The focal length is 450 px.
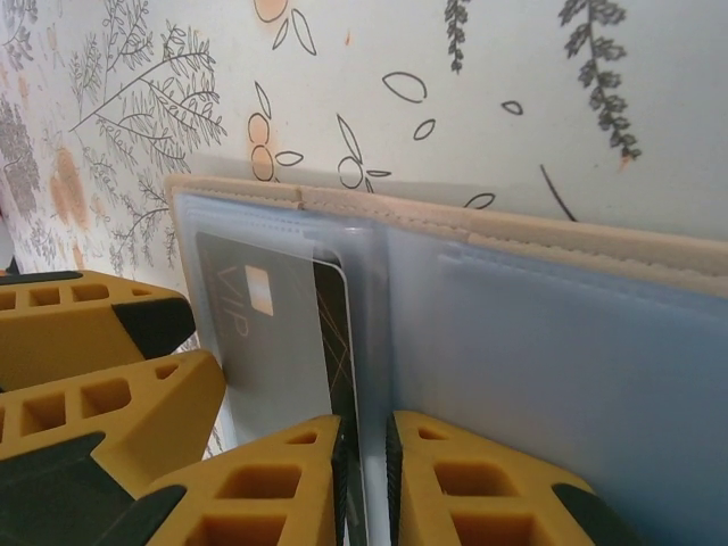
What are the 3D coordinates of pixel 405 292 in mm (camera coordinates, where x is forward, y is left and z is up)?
(84, -8, -4)

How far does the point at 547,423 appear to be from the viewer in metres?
0.073

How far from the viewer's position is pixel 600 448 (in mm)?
68

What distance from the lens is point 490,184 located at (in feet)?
0.228

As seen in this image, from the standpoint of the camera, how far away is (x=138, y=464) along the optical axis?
0.097 metres

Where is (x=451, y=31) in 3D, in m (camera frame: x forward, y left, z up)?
(0.067, -0.013, 0.036)

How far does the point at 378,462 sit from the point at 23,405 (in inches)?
3.11

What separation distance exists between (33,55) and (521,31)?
0.272 m

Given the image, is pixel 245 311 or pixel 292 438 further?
pixel 245 311

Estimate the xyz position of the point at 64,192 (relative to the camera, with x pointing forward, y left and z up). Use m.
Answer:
(0.265, 0.180, 0.047)

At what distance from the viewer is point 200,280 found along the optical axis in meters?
0.134

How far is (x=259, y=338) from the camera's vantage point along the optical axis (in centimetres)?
11.7

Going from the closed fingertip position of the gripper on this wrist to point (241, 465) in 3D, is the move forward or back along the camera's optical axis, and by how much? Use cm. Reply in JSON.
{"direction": "back", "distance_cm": 2.4}

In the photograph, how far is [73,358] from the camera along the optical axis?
137 millimetres

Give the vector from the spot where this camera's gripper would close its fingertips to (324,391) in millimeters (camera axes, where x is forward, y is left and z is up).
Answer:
(8, 10, 7)

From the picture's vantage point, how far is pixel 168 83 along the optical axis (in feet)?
0.444

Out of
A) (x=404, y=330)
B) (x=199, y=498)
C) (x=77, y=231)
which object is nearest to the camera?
(x=199, y=498)

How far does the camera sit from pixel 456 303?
78 mm

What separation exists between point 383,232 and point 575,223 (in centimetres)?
3.4

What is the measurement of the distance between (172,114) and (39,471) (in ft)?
0.338

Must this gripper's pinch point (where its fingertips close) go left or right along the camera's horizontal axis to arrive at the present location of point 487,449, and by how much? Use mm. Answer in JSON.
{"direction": "right", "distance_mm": 20}

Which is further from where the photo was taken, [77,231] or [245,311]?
[77,231]

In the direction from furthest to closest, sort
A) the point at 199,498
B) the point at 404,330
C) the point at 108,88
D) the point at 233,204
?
the point at 108,88, the point at 233,204, the point at 404,330, the point at 199,498

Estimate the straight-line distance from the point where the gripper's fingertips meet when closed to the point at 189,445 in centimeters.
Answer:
5.1

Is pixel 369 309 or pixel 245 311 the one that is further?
pixel 245 311

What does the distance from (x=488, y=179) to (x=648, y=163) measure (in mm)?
22
